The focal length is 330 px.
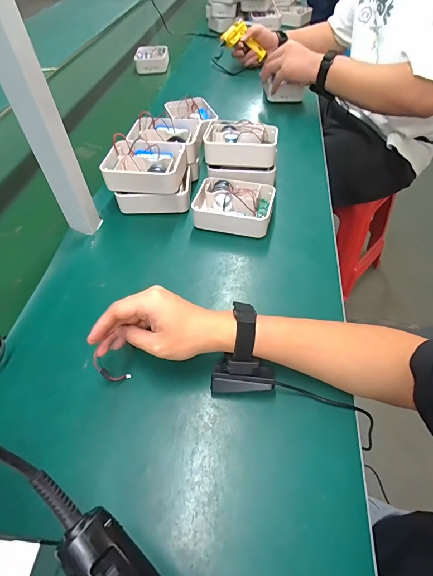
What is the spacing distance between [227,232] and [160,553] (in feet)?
1.40

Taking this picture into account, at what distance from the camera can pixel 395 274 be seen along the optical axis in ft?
4.28

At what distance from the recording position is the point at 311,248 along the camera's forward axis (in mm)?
543

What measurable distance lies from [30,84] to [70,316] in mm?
288

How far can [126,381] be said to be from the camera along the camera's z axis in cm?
39.7

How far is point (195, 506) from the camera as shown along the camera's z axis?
31.6 centimetres

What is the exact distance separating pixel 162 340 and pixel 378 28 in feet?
3.08

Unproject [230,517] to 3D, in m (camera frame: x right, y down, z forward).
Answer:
(0.014, 0.219, 0.314)

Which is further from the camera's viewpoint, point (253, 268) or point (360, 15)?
point (360, 15)

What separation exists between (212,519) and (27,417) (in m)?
0.23

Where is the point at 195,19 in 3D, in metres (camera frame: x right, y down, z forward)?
(-0.110, -1.412, 1.735)

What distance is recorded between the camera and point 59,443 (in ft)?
1.16

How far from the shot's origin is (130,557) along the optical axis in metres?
0.22

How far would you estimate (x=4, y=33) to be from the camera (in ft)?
1.14

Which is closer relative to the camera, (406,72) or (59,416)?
(59,416)

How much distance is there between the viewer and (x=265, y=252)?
1.766ft

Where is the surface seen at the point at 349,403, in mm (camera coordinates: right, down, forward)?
(151, 130, 373)

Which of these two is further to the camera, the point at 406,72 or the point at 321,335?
the point at 406,72

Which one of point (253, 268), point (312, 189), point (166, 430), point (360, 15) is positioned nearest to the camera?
point (166, 430)

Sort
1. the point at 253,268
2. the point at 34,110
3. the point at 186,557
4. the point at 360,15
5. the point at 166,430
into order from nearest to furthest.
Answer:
the point at 186,557
the point at 166,430
the point at 34,110
the point at 253,268
the point at 360,15

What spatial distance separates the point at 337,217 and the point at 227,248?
0.66 metres

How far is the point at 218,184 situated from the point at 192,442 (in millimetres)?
412

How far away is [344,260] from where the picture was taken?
1.18 m
